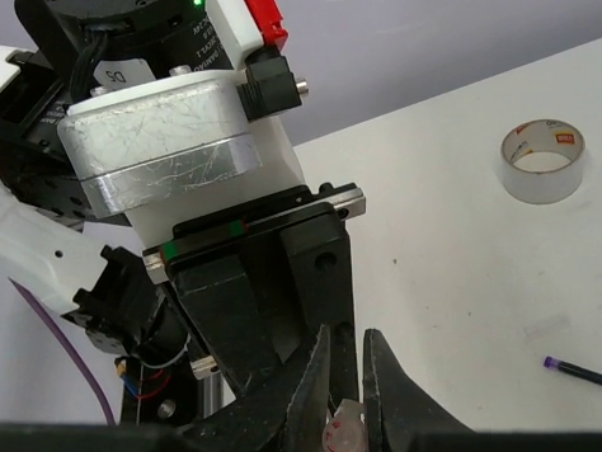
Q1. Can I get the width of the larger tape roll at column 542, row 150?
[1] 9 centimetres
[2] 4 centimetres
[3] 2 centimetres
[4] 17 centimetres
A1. [1]

